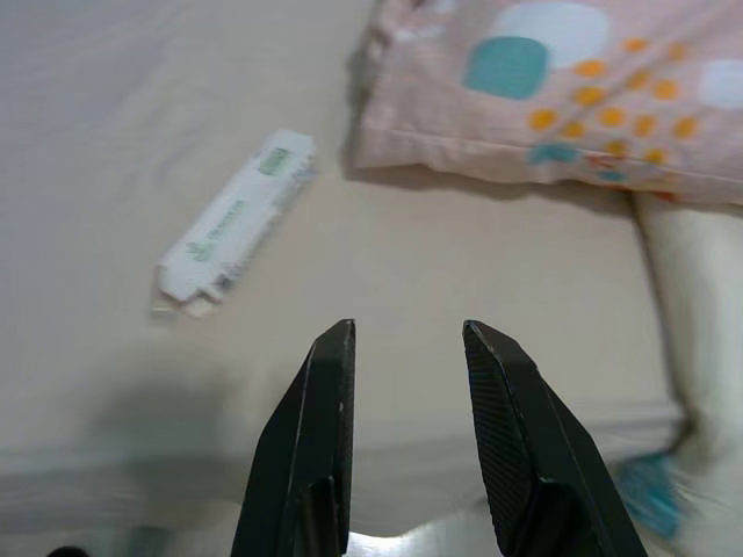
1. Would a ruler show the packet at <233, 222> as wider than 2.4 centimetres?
Yep
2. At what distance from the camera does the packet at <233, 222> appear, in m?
Its depth is about 0.329 metres.
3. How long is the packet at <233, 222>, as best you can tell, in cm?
Looks like 16.8 centimetres.
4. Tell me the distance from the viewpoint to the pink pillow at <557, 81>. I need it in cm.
Somewhere near 30.9 centimetres.
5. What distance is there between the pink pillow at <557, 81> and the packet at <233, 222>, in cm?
Looks like 23.8 centimetres.
